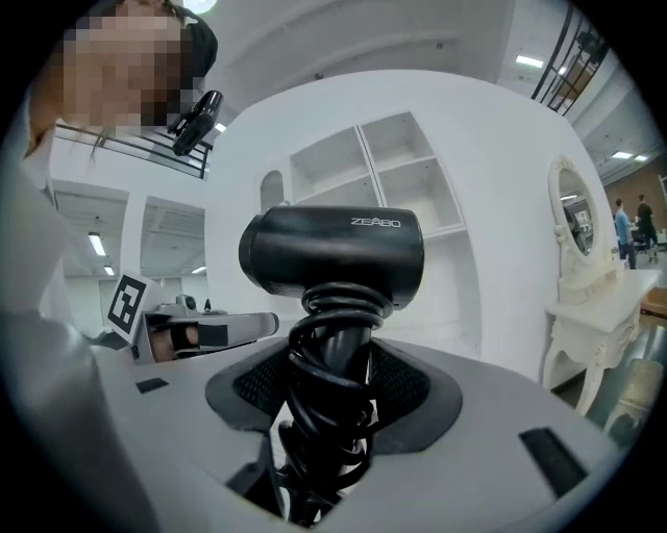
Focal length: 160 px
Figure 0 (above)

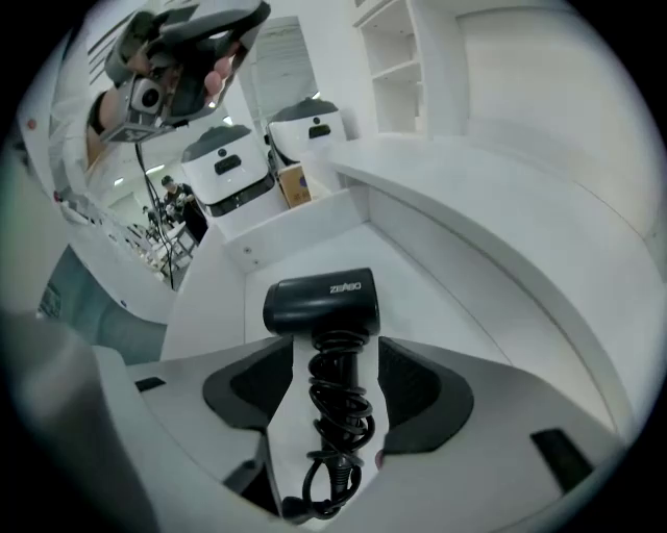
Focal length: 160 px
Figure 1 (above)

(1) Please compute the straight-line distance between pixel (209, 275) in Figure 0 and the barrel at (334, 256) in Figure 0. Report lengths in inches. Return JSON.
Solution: {"answer_in": 84}
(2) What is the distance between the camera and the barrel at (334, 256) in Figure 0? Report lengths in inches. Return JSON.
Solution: {"answer_in": 4}
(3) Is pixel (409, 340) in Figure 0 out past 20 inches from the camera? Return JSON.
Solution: {"answer": true}
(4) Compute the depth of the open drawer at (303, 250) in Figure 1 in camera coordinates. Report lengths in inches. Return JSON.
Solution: {"answer_in": 12}
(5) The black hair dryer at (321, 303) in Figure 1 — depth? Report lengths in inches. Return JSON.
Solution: {"answer_in": 5}
